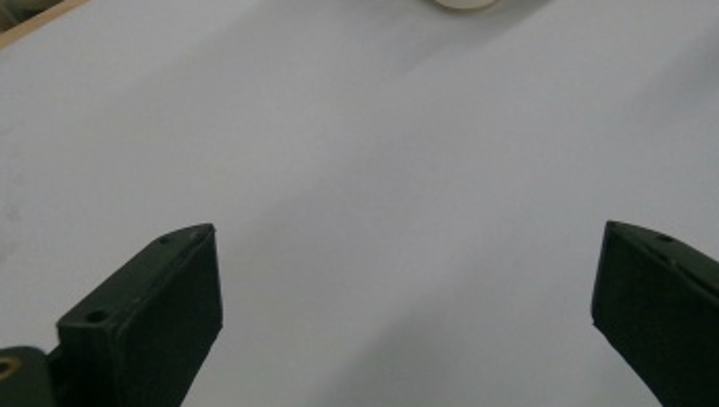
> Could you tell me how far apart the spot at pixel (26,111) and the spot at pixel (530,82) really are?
27.7 cm
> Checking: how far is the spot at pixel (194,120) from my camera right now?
23.1 cm
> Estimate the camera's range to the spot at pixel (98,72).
27.2 cm
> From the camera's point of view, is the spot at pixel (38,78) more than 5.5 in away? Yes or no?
yes
